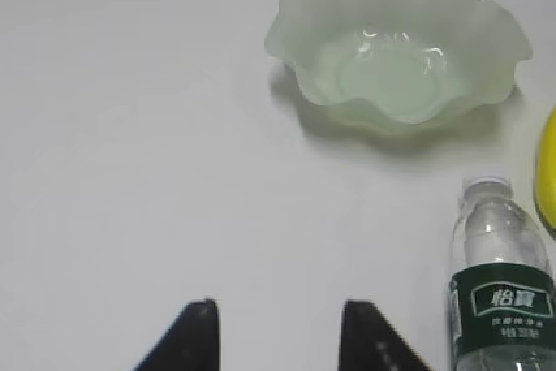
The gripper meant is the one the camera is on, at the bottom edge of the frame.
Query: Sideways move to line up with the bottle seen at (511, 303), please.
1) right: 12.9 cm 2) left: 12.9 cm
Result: 1
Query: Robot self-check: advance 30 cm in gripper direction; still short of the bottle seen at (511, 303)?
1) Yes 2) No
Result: 2
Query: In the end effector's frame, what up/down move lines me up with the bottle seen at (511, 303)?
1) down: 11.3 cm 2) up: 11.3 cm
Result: 1
